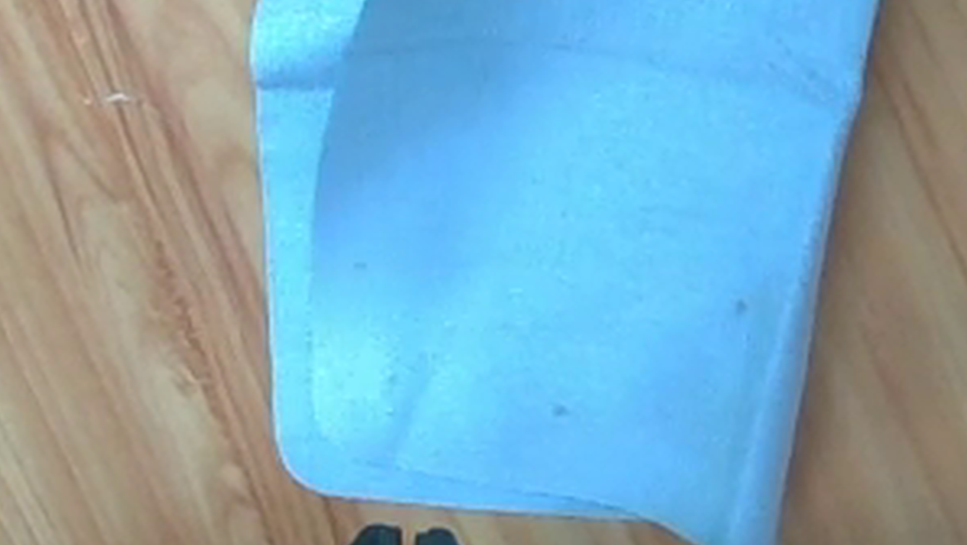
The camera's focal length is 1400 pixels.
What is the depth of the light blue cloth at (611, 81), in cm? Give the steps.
Real span ≈ 7.0 cm
Edges: (253, 73), (856, 88)
Span in the image = sqrt((856 - 253)^2 + (88 - 73)^2) = 603 px
Distance = focal length * real span / span in the image = 1400 * 7.0 / 603 = 16.3 cm
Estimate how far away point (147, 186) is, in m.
0.18
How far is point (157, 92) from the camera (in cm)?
17.4
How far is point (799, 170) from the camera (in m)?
0.16
